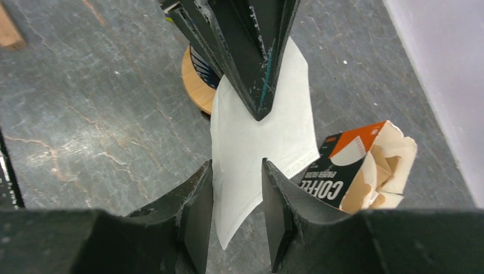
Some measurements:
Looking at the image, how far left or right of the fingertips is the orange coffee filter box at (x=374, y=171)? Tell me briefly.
18.0 cm to the right.
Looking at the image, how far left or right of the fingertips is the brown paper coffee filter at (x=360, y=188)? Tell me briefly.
15.5 cm to the right.
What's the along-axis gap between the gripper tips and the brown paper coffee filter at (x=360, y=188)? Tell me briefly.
Around 6.7 cm forward.
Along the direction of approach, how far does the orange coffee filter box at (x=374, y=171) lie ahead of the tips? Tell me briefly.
It's 9.2 cm.
